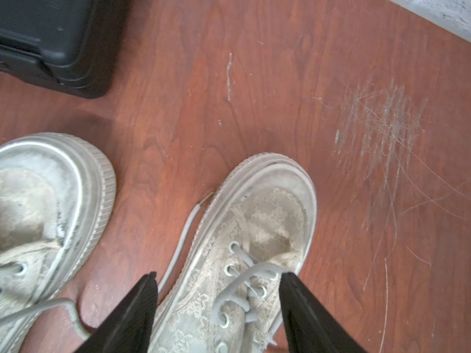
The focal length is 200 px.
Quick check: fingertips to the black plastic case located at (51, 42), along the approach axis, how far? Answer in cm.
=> 8.9 centimetres from the fingertips.
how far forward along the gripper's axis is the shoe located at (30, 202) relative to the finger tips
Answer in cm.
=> It's 5.8 centimetres.
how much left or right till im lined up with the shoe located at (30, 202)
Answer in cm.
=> Close to 14.1 centimetres left.
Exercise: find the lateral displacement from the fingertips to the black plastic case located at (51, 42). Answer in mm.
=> Close to 112 millimetres left.
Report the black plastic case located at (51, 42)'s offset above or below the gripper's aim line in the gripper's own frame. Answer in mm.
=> You'd move 102 millimetres up.
